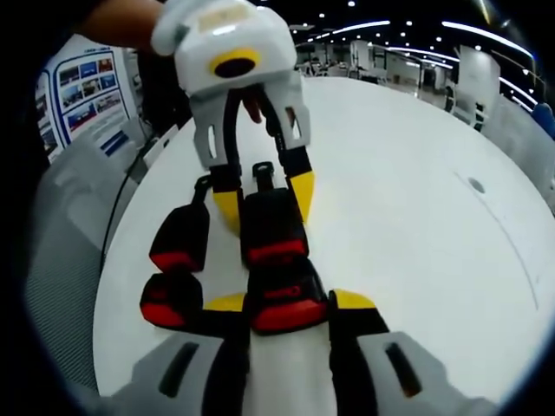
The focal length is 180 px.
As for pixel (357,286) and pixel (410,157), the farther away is pixel (410,157).
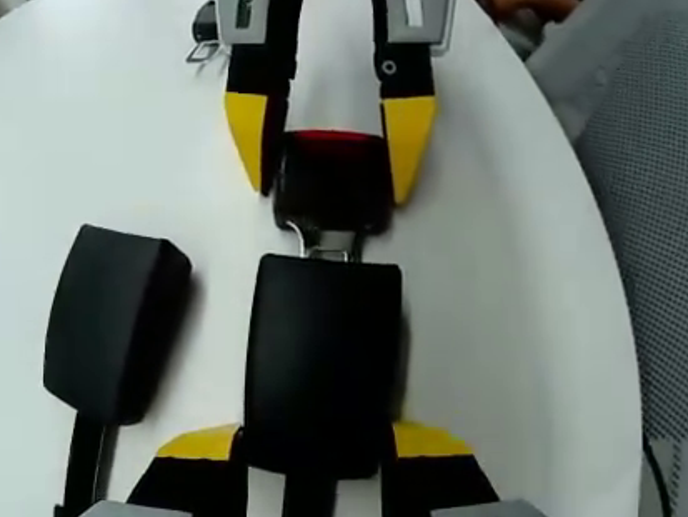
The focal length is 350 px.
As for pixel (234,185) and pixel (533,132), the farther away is pixel (533,132).
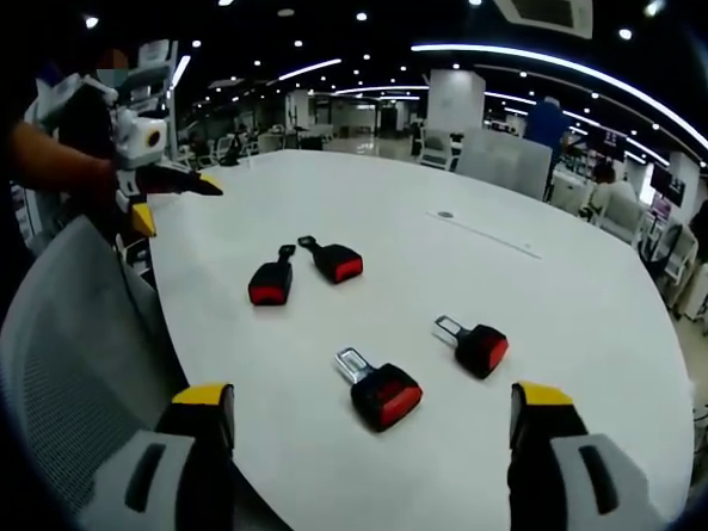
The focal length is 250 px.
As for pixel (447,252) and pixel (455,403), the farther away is pixel (447,252).
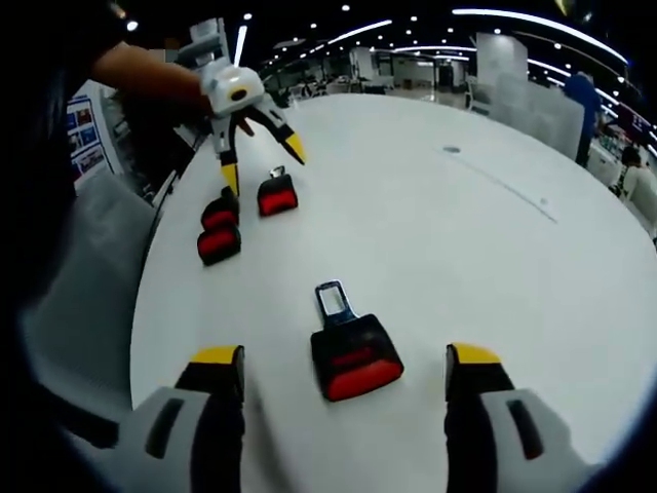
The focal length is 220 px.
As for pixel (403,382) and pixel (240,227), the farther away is pixel (240,227).
